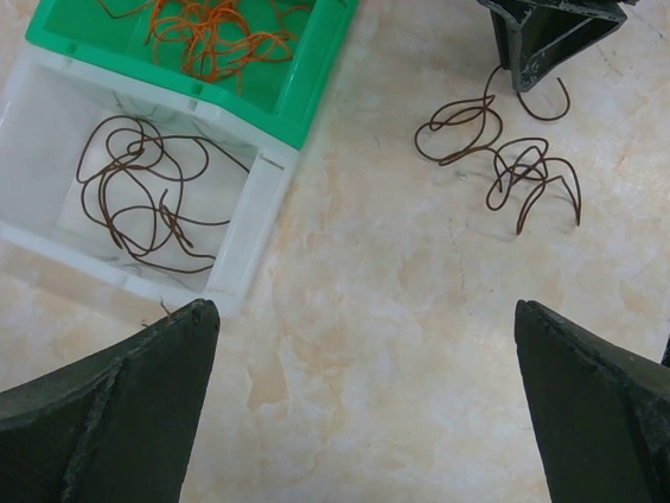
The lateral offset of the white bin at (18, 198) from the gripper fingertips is 9 inches left.
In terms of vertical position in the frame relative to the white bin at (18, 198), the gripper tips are further down.
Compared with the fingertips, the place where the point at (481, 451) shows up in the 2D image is lower.
